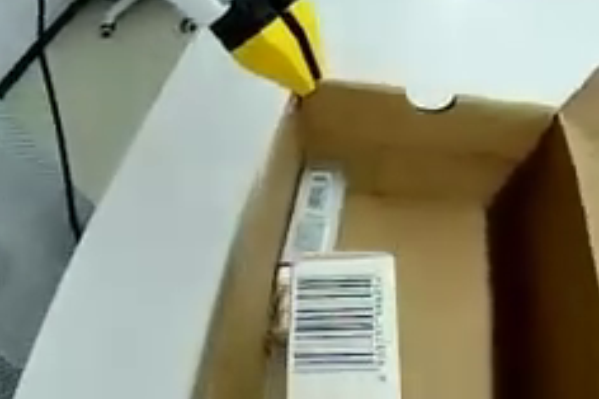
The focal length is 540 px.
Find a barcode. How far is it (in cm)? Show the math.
Location: (336, 308)
Opposite edges: (293, 322), (379, 322)
Size in pixels = 379 - 293 = 86 px
Real size ≈ 2.2 cm
Distance = focal length × real size / size in pixels = 540 × 2.2 / 86 = 13.8 cm
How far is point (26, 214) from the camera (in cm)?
31.4
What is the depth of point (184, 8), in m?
0.24
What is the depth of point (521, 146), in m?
0.30
